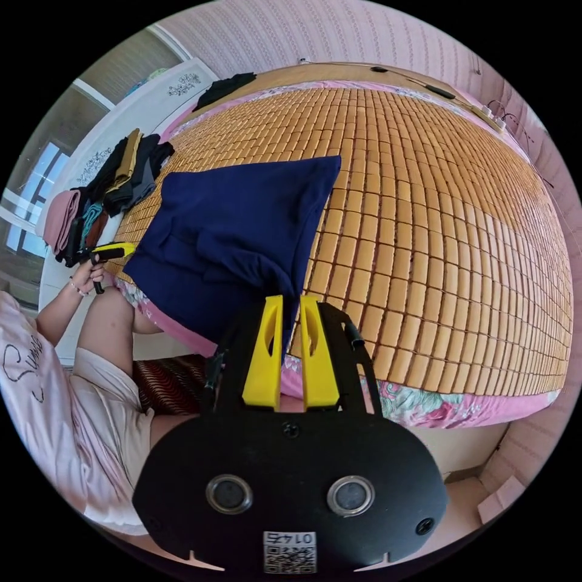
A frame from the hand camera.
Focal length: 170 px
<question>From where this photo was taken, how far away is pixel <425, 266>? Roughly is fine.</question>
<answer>Its depth is about 7 inches.</answer>
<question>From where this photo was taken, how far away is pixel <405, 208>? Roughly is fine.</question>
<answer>Its depth is about 8 inches.</answer>
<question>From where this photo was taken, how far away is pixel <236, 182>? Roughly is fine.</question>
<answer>Its depth is about 11 inches.</answer>
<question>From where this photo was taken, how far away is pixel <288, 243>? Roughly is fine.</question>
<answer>Its depth is about 9 inches.</answer>
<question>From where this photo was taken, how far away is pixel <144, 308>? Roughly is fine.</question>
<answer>Its depth is about 14 inches.</answer>
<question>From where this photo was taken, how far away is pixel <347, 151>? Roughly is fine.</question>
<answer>Its depth is about 10 inches.</answer>
